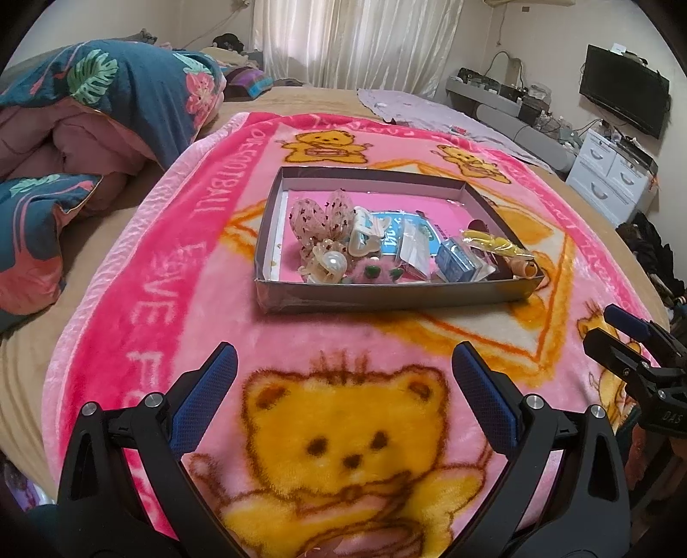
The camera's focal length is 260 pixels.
> Depth of point (x=296, y=259) from the viewer in centimetres?
26.7 cm
> How far does the camera sit from point (x=473, y=146) in centimetres?
70.3 cm
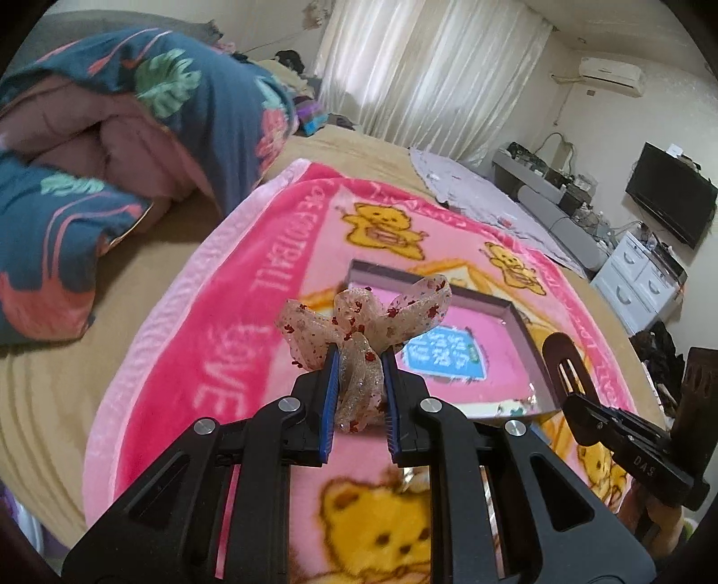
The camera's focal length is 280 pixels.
> Depth of point (x=212, y=221) from the viewer in centimetres?
43.6 cm
> How far does the camera sit from point (x=475, y=428) in centimetres?
6.7 cm
